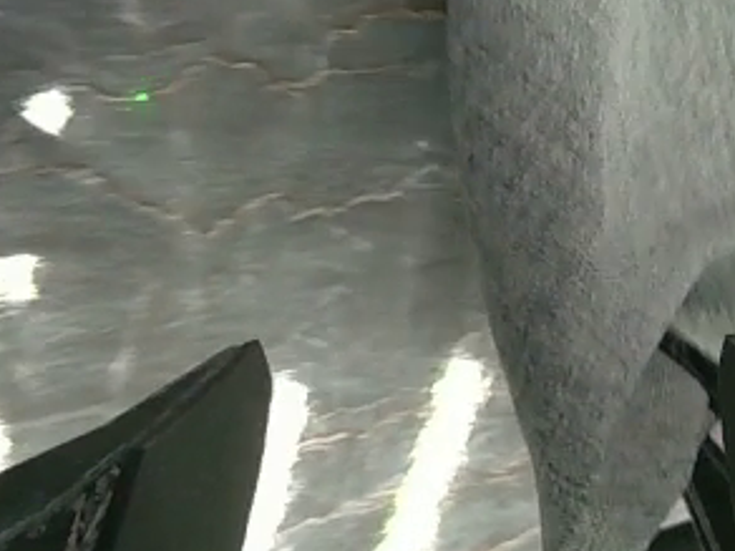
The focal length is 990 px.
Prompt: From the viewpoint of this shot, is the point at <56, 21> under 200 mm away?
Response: yes

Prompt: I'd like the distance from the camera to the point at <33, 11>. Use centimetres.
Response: 13.7

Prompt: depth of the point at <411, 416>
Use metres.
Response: 0.225

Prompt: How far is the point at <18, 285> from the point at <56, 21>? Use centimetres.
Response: 4.2

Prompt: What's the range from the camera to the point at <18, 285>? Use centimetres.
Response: 15.7

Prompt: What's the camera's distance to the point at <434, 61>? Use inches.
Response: 6.9

